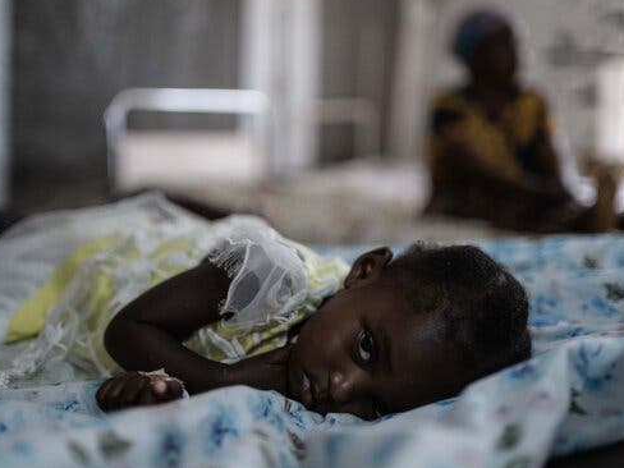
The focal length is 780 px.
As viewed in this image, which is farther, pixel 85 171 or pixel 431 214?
pixel 85 171

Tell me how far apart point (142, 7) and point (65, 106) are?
0.89 metres

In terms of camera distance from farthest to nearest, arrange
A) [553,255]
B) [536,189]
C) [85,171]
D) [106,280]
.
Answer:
[85,171] > [536,189] > [553,255] > [106,280]

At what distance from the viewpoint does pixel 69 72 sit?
16.8 feet

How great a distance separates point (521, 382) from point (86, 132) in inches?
195

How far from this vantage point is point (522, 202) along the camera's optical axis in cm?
325

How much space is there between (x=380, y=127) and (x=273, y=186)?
307cm

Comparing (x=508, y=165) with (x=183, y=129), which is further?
(x=183, y=129)

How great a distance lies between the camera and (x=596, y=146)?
15.5ft

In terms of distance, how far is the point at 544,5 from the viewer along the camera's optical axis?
5.16 meters

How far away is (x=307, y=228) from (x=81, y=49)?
9.42 feet

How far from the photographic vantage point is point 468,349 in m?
1.02

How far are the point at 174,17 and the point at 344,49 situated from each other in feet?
6.07

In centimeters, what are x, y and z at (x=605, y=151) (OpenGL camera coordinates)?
(169, 48, -452)

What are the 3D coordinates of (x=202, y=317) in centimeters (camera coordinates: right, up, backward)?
(-16, -12, -116)

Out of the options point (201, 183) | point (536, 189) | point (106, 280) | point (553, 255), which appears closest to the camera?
point (106, 280)

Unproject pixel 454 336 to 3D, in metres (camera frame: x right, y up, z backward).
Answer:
(0.19, -0.13, -1.02)

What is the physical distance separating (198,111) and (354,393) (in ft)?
16.9

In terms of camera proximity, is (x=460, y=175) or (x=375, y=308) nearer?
(x=375, y=308)

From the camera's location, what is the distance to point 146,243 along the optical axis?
1.46m

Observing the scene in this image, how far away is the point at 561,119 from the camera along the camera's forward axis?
5.27 metres

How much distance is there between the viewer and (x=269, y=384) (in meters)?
1.15

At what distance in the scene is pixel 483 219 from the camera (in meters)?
3.34
